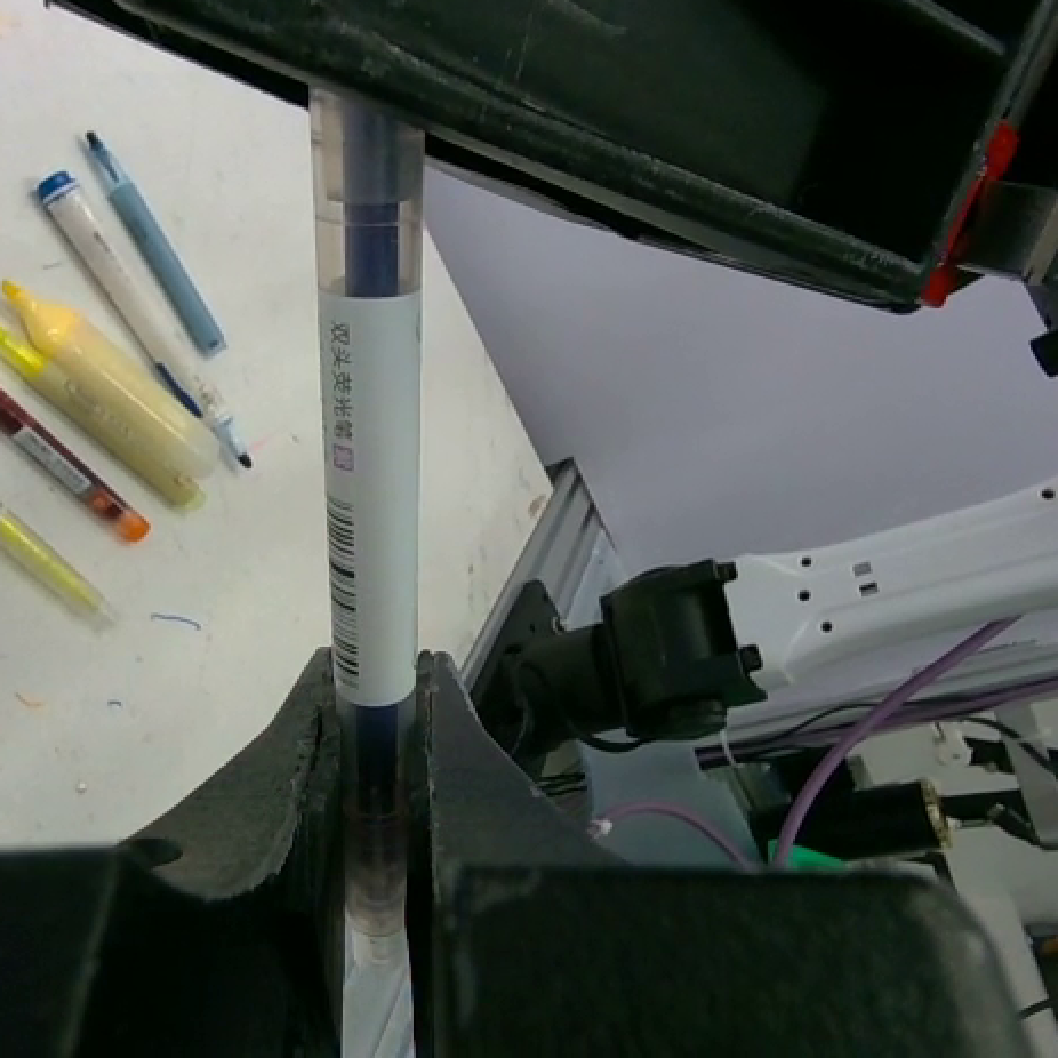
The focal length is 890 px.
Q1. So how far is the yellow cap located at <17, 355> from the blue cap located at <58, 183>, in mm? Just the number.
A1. 84

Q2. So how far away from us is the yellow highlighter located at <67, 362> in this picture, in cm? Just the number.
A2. 32

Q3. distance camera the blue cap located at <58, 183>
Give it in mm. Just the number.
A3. 343

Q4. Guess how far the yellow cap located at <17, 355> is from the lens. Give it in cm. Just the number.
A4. 30

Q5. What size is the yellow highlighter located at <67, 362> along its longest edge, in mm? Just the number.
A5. 85

